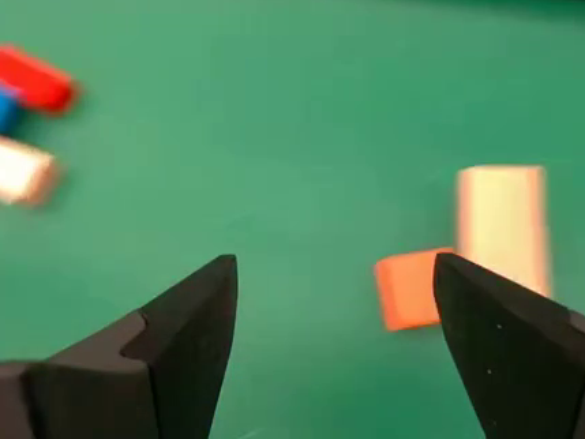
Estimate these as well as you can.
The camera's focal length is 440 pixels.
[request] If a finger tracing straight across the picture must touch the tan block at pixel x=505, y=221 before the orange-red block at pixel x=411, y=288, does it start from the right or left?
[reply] Right.
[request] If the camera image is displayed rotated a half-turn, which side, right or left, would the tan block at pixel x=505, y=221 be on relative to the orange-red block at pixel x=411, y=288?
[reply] Left.
